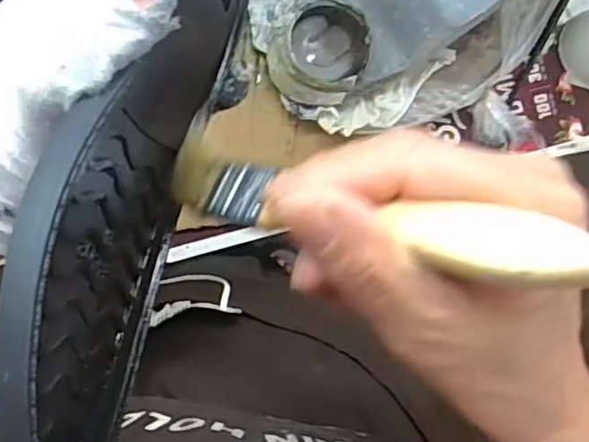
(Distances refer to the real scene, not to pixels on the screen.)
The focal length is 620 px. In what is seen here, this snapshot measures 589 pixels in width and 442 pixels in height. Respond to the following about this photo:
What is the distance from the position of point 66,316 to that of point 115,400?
0.04 m

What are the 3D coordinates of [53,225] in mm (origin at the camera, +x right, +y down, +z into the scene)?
(-56, 1, 139)

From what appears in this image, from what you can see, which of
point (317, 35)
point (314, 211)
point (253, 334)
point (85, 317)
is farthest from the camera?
point (317, 35)

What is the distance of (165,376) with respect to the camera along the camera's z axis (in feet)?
1.09

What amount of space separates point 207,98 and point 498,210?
0.394ft

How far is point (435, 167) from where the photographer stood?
0.523 ft

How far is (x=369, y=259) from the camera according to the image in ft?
0.51

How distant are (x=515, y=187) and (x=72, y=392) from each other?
0.13m

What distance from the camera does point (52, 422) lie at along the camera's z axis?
0.493 feet

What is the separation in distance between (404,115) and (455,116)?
6.6 centimetres

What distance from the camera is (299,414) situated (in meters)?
0.34

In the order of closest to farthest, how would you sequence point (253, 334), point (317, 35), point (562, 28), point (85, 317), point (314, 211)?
point (314, 211) → point (85, 317) → point (253, 334) → point (317, 35) → point (562, 28)

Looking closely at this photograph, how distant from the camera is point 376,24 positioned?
479mm

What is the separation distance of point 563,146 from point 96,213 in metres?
0.51

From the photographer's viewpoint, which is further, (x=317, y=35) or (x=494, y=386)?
(x=317, y=35)

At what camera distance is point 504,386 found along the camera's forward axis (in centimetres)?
18.2

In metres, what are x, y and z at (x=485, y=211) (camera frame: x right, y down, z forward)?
(0.045, -0.003, 0.151)

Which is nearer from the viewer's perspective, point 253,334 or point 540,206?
point 540,206

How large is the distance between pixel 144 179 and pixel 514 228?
0.11 meters

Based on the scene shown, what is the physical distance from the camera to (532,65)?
0.57 metres

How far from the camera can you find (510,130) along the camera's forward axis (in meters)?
0.55

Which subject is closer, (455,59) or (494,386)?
(494,386)

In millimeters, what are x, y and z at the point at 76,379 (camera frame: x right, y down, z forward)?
(-59, 43, 165)
